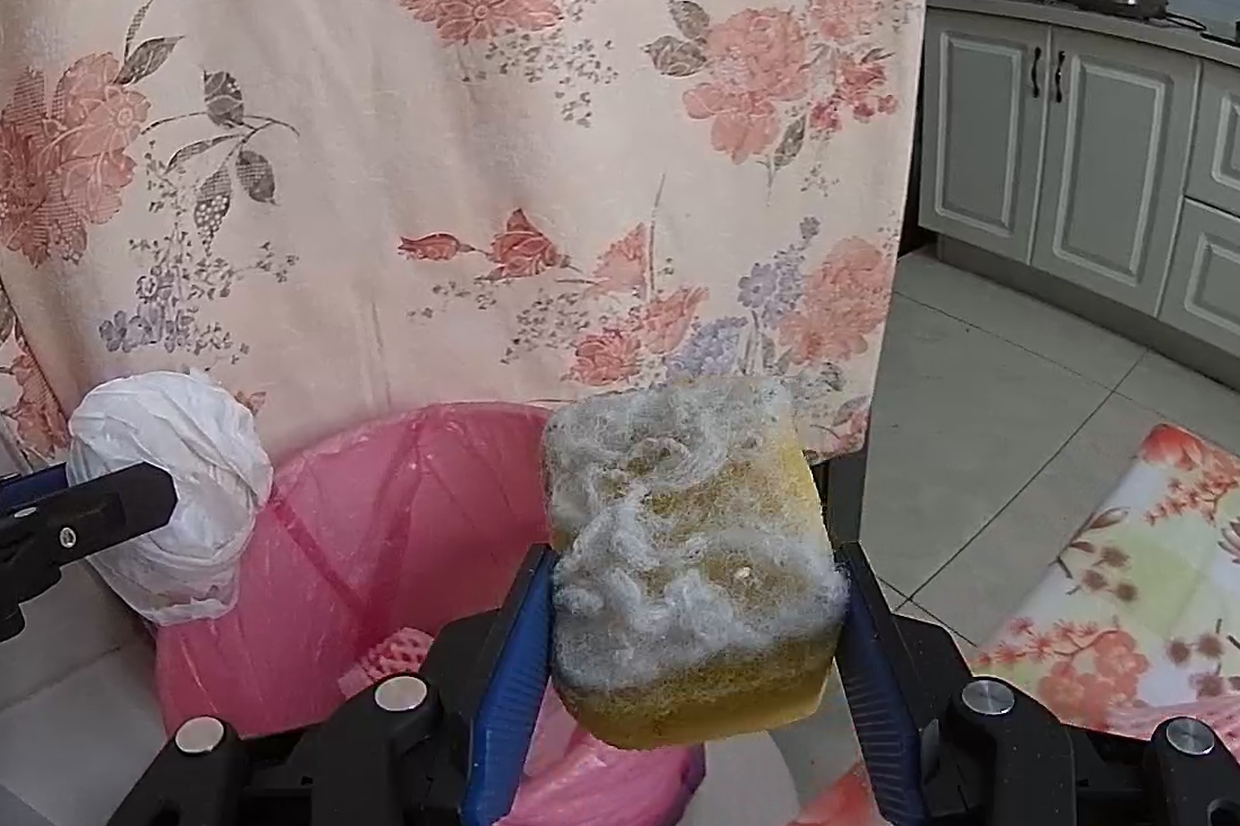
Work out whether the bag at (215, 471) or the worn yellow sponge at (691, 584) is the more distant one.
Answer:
bag
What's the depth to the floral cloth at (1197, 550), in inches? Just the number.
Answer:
11.8
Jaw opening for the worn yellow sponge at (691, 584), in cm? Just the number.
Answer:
4.5
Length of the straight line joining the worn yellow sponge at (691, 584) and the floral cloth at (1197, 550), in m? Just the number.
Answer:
0.342
